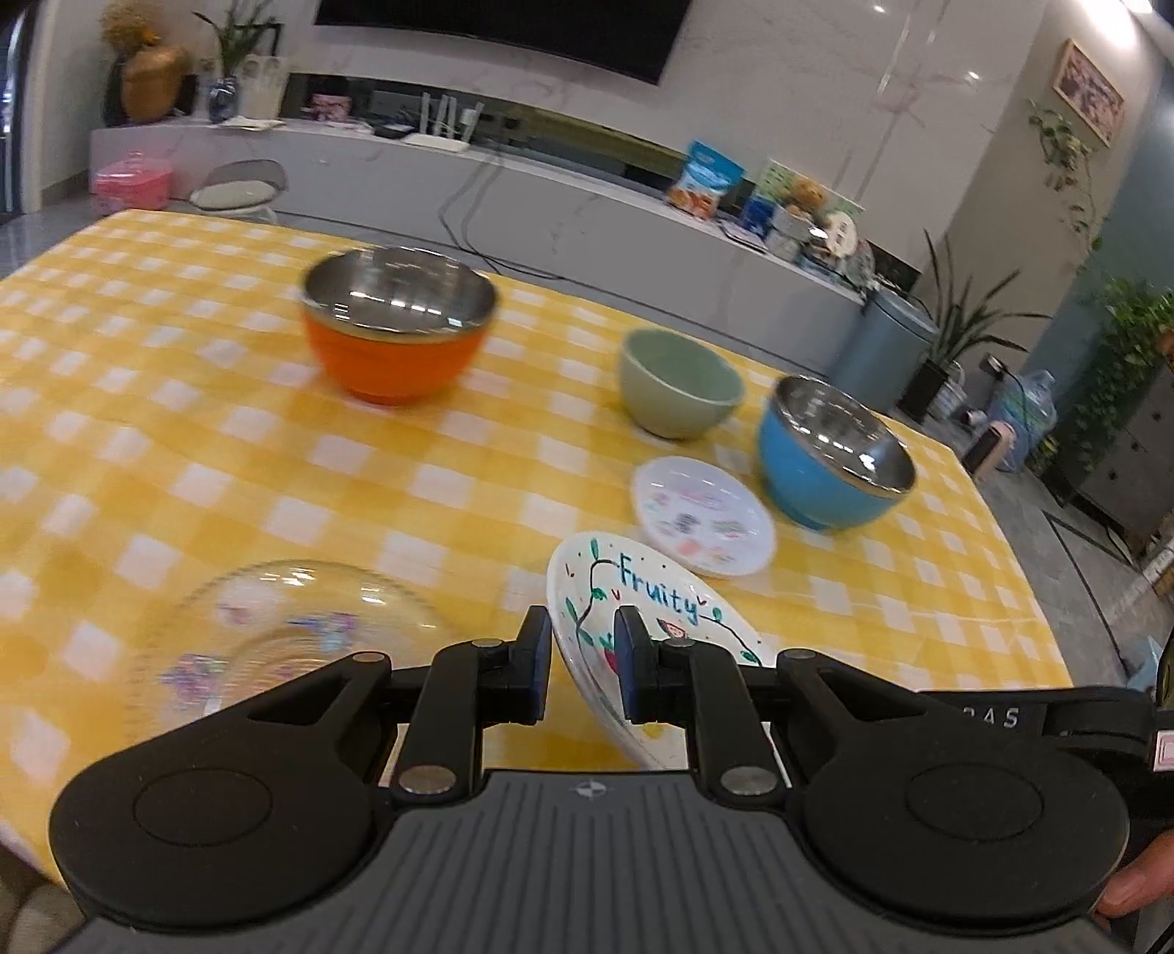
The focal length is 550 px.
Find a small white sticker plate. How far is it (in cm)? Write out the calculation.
Pixel: (701, 514)
Endpoints: (634, 475), (771, 559)
Span in the image = √((771 - 634)² + (559 - 475)²) = 161 px
Real span ≈ 9.8 cm
Depth = focal length · real span / span in the image = 550 · 9.8 / 161 = 33.5 cm
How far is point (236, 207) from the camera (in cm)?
106.4
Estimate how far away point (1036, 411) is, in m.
1.664
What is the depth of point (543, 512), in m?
0.305
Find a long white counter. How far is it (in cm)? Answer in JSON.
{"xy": [514, 191], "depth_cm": 143.7}
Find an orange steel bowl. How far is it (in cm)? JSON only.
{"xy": [397, 335], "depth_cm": 26.7}
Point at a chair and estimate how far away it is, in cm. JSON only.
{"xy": [235, 195], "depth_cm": 105.2}
